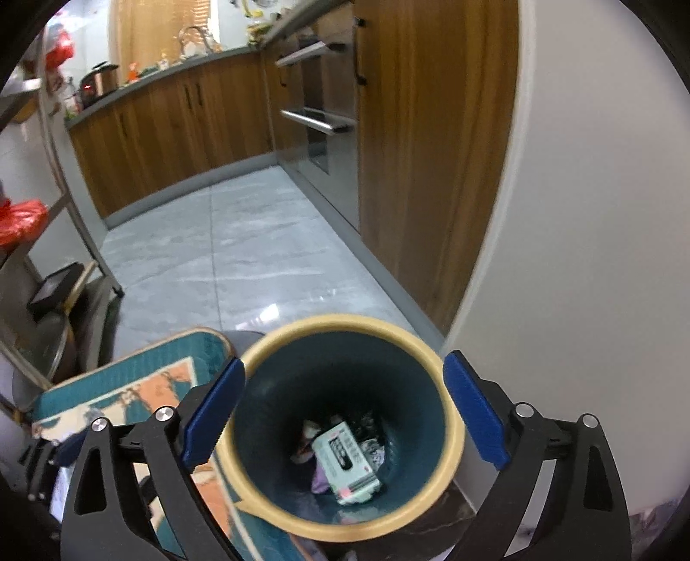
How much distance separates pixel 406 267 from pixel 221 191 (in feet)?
3.926

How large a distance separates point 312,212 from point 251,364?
841mm

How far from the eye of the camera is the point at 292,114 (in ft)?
2.454

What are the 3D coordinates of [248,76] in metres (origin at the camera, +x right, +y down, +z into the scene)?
(-0.525, -1.127, 1.033)

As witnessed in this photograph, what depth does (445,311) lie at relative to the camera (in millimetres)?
460

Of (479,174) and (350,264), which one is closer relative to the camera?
(479,174)

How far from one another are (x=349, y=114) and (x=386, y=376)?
0.538 metres

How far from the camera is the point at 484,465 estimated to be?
0.270m

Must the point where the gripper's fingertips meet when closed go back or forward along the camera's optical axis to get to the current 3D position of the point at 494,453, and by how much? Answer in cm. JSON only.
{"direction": "back", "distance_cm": 7.2}

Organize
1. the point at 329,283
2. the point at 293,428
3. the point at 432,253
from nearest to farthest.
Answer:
the point at 293,428
the point at 432,253
the point at 329,283

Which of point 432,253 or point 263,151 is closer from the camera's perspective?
point 432,253

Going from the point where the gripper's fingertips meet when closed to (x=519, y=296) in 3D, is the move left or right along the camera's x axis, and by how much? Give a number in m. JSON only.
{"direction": "right", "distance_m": 0.132}

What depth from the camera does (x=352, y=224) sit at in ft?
2.469

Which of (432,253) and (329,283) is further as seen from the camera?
(329,283)

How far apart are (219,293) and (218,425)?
2.434ft

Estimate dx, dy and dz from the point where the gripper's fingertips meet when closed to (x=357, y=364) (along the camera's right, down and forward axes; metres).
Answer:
(0.015, 0.073, 0.229)

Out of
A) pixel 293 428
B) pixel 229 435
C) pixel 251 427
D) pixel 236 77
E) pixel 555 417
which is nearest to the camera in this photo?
pixel 555 417

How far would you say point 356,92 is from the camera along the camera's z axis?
0.444 m

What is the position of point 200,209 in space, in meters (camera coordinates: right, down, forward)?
(-0.727, -0.378, 1.153)

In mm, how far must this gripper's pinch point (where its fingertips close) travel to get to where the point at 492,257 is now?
142

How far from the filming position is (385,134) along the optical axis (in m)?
0.428

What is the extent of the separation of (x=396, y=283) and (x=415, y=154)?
1.047ft

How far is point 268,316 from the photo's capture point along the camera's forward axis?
2.198ft

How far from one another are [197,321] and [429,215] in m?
0.645

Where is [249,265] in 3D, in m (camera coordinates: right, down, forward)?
(-0.311, -0.066, 0.820)

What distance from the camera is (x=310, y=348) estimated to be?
33.6 centimetres

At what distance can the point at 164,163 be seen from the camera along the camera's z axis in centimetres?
112.9
